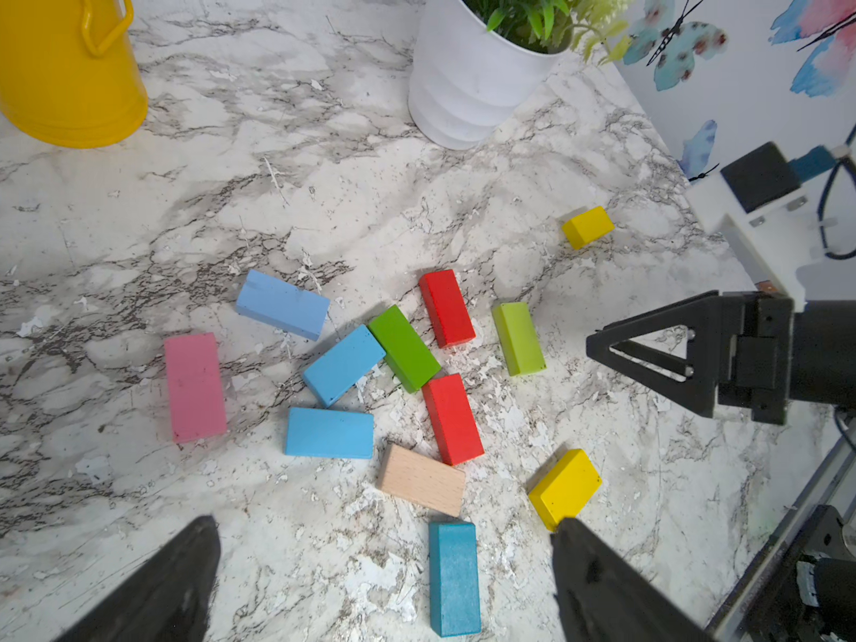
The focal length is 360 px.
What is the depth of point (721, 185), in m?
0.212
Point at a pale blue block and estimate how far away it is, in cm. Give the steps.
Pixel: (273, 302)
Endpoints: (241, 289), (324, 320)
Span in the image = √((324 − 241)² + (320 − 289)²) = 89 px
Real span ≈ 6.0 cm
Depth = focal length × real span / span in the image = 360 × 6.0 / 89 = 24.3 cm
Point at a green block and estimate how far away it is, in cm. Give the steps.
Pixel: (412, 362)
Endpoints: (378, 316), (426, 382)
Span in the image = √((426 − 378)² + (382 − 316)²) = 82 px
Real span ≈ 5.9 cm
Depth = focal length × real span / span in the image = 360 × 5.9 / 82 = 25.9 cm
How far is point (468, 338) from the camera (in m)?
0.298
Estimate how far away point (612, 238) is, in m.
0.427
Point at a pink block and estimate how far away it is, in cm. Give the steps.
Pixel: (191, 353)
Endpoints: (189, 335), (200, 437)
Span in the image = √((200 − 189)² + (437 − 335)²) = 103 px
Real span ≈ 5.9 cm
Depth = focal length × real span / span in the image = 360 × 5.9 / 103 = 20.6 cm
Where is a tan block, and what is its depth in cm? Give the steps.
Pixel: (415, 478)
Endpoints: (382, 465), (463, 494)
Span in the image = √((463 − 382)² + (494 − 465)²) = 86 px
Real span ≈ 6.1 cm
Depth = focal length × real span / span in the image = 360 × 6.1 / 86 = 25.5 cm
